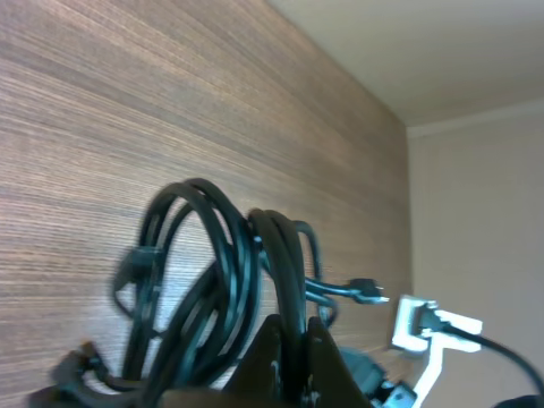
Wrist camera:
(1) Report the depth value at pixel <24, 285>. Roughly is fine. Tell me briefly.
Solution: Depth: 27 cm.
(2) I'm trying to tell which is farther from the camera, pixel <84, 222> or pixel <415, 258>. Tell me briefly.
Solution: Farther: pixel <415, 258>
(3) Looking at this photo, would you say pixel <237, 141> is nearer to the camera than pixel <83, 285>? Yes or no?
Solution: No
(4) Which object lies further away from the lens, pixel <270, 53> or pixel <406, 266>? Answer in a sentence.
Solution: Pixel <406, 266> lies farther out.
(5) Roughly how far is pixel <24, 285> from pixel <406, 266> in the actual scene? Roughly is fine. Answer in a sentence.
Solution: The distance is about 73 cm.
